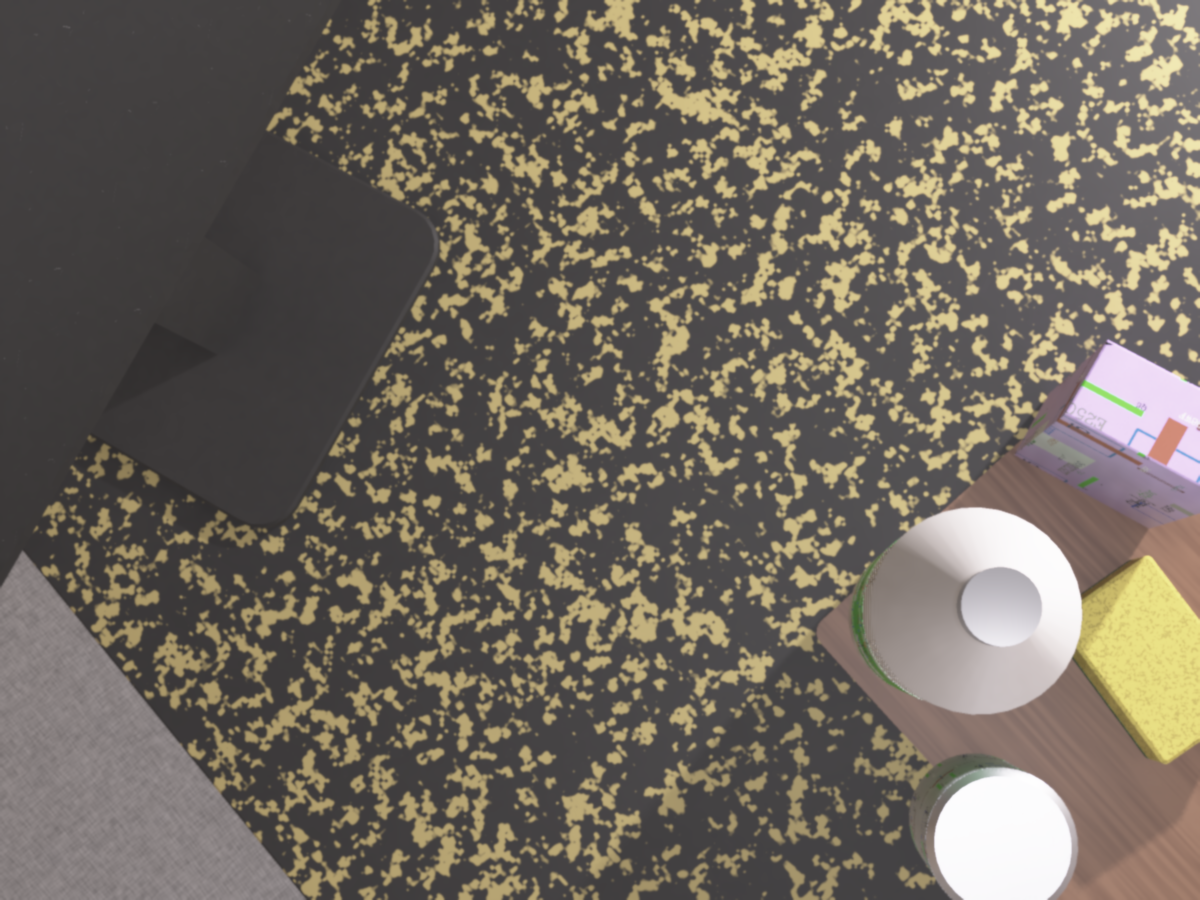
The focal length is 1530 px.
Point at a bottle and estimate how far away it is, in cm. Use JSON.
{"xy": [968, 612], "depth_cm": 58.0}
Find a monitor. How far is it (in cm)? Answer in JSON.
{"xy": [134, 254], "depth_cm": 77.2}
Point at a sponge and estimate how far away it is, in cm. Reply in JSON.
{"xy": [1143, 657], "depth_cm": 83.0}
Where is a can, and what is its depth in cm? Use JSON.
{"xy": [992, 831], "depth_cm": 76.1}
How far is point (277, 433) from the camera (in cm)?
93.5
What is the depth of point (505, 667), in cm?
91.1
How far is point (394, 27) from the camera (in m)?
0.969
